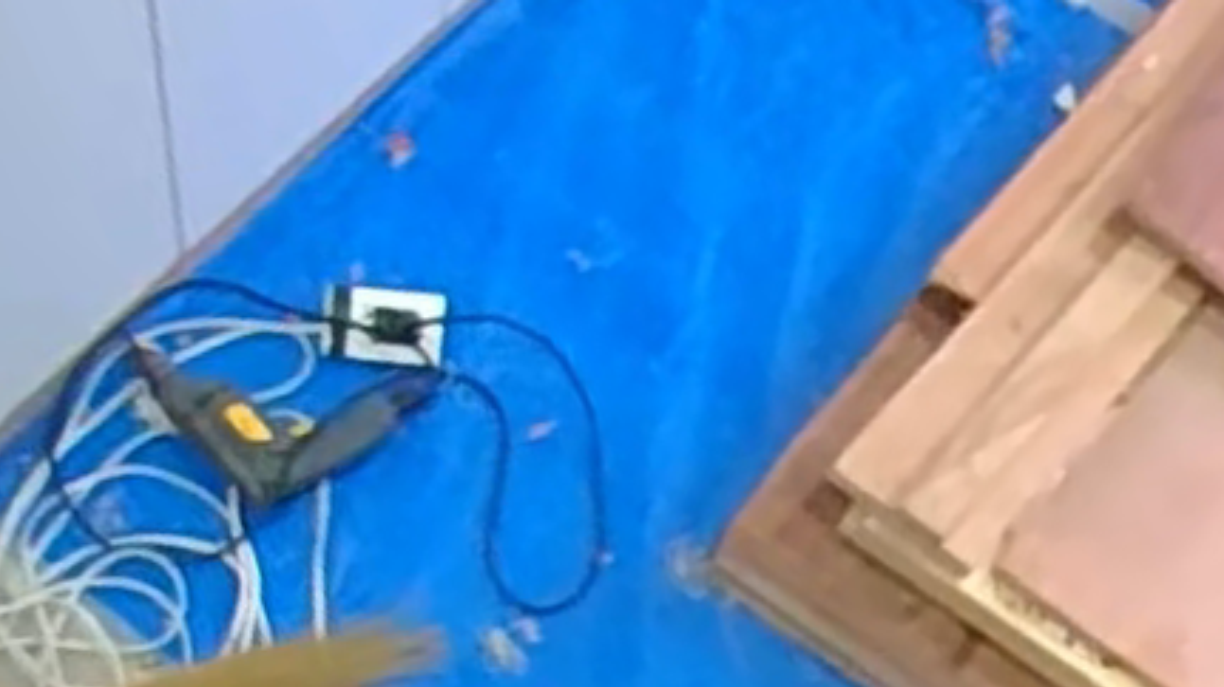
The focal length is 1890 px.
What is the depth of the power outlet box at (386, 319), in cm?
190.7
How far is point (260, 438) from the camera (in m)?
1.793
